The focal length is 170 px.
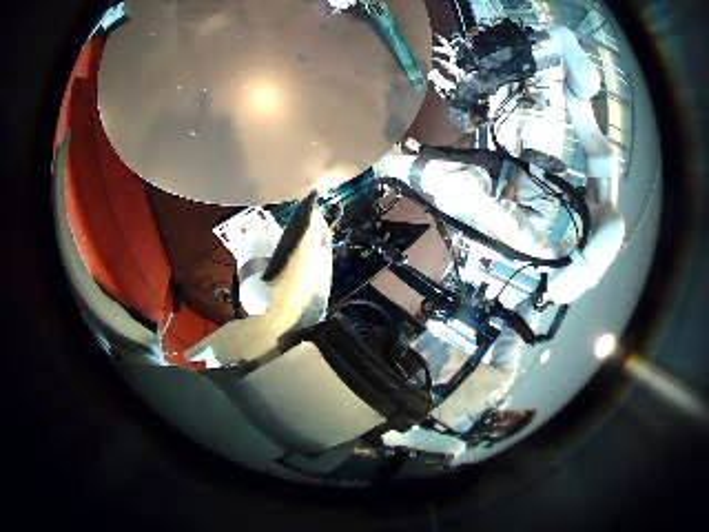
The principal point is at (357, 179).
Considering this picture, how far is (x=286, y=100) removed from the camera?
268 mm

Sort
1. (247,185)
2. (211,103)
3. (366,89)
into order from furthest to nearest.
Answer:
1. (366,89)
2. (247,185)
3. (211,103)

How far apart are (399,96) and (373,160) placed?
0.194m

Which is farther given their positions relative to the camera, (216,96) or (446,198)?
(446,198)

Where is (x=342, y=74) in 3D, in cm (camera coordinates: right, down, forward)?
(-3.1, -22.1, 31.3)

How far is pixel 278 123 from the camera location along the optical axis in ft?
0.886

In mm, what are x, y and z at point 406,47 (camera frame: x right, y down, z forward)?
(122, -327, 335)

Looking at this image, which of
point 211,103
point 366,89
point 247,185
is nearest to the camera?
point 211,103

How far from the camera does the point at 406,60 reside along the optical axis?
36.3 cm

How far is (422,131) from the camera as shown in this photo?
67.43 inches

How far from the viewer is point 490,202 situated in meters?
0.241

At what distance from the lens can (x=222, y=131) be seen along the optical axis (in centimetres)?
21.9

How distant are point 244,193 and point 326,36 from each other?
0.344m

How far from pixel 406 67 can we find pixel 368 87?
13.4cm

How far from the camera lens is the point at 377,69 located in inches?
14.10

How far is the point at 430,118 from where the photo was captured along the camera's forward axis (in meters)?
1.761

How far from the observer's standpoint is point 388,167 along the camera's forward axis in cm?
49.8

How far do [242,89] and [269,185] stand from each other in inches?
6.83

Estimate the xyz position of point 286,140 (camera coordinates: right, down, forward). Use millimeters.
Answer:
(-128, -72, 288)

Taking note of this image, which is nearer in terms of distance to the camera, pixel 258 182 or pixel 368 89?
pixel 258 182

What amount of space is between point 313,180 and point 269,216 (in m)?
0.142

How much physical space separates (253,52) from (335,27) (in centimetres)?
17.7

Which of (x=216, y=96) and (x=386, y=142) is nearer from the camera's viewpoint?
(x=216, y=96)
